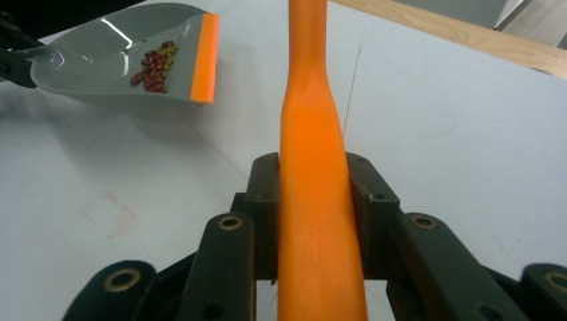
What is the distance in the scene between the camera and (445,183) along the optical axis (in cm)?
22.5

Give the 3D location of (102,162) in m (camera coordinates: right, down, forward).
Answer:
(-0.167, 0.002, 0.267)

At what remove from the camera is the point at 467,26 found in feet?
1.34

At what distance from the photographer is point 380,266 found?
0.08 m

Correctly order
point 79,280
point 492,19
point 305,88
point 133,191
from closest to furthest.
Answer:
1. point 305,88
2. point 79,280
3. point 133,191
4. point 492,19

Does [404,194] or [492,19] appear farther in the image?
[492,19]

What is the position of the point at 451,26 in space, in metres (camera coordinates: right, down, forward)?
(0.240, -0.191, 0.411)

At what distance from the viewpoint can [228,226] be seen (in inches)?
2.76

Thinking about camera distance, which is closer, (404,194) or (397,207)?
(397,207)

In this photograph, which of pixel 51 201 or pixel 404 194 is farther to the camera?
pixel 51 201

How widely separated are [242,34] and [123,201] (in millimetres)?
273

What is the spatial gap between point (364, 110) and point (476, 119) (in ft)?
0.33

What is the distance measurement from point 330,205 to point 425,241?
27 mm

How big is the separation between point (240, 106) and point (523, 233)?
0.26 m

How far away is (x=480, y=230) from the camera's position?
199mm

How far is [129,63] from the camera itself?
0.30m

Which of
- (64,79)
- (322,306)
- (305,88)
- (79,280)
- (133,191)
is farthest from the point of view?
(64,79)

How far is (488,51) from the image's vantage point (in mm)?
365

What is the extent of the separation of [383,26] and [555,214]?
28.9 cm

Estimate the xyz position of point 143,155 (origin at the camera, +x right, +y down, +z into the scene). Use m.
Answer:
(-0.129, -0.004, 0.268)

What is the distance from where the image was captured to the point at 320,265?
2.87 inches

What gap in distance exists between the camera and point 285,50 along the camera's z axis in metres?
0.36

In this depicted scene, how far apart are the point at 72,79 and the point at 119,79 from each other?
3.9 cm
